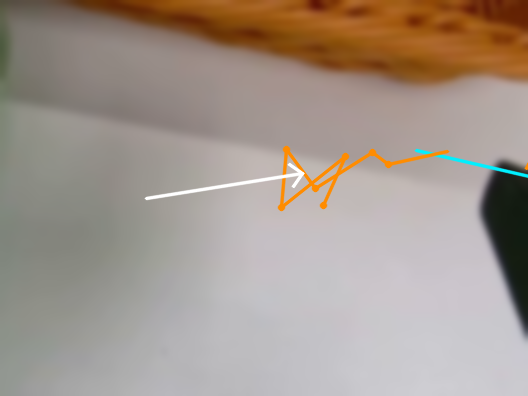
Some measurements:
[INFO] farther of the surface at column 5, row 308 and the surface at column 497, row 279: The surface at column 497, row 279
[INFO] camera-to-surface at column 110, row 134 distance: 312 mm
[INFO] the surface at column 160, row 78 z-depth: 323 mm
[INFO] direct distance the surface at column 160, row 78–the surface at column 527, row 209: 229 mm
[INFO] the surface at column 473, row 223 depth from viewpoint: 336 mm
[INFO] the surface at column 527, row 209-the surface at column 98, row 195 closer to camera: The surface at column 527, row 209
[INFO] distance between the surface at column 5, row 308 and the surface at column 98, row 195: 56 mm
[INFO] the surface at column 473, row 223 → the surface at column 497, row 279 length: 23 mm
